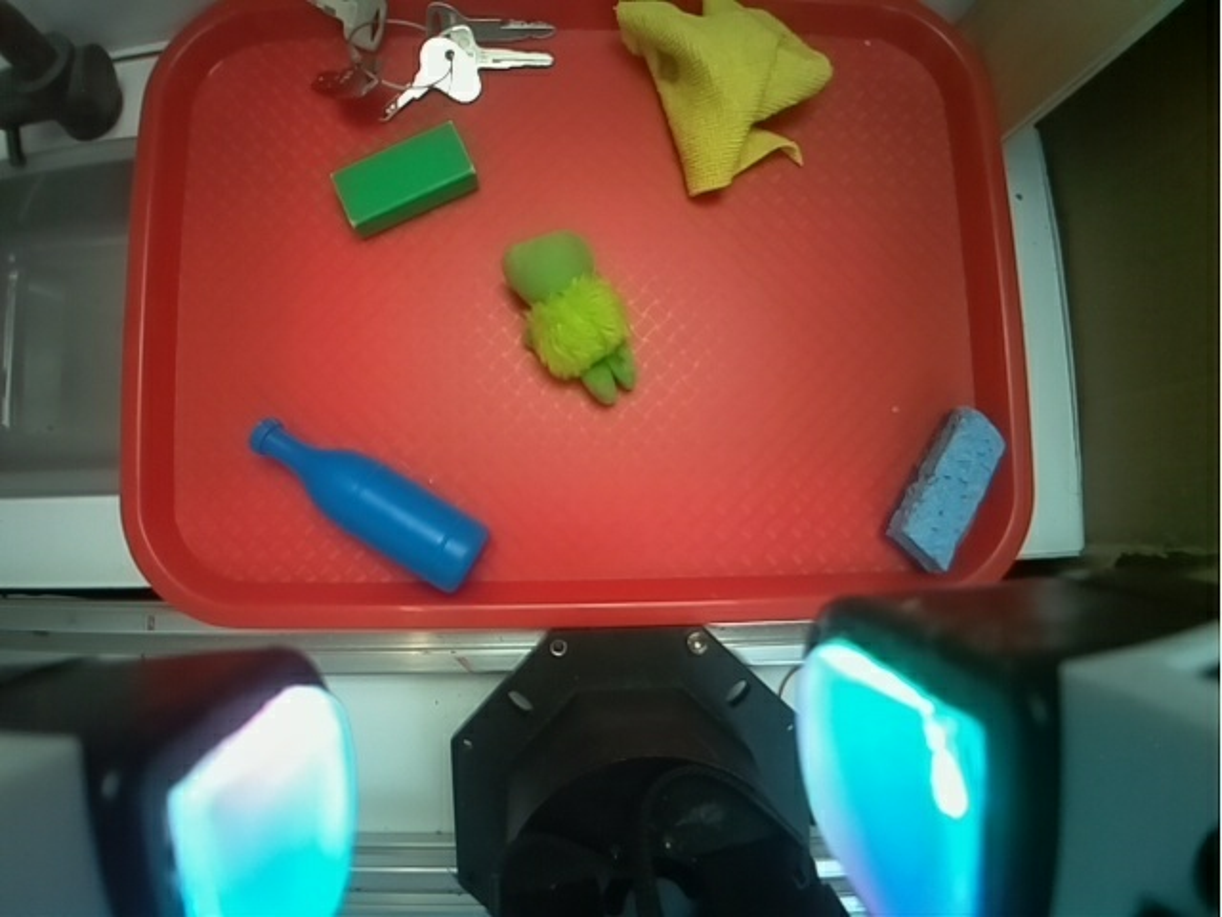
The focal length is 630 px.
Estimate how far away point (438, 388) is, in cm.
28.6
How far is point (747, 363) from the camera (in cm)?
29.0
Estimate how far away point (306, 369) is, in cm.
28.5
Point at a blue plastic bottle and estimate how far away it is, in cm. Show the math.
Location: (373, 505)
Edge pixels: (344, 530), (384, 465)
Size in pixels = √((384 - 344)² + (530 - 465)²) = 76 px
Physical size ≈ 3.2 cm
Distance from the camera = focal length · physical size / size in pixels = 630 · 3.2 / 76 = 26.5 cm
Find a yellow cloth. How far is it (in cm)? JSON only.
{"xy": [726, 81], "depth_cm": 26.4}
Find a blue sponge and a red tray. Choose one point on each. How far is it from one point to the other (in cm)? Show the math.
Blue sponge: at (949, 488), depth ≈ 27.0 cm
Red tray: at (174, 383), depth ≈ 28.4 cm
Offset across the image ≈ 35.4 cm
Depth offset = 28.4 - 27.0 = 1.4 cm
Straight-line distance = √(offset across the image² + depth offset²) = √(35.4² + 1.4²) = 35.4 cm
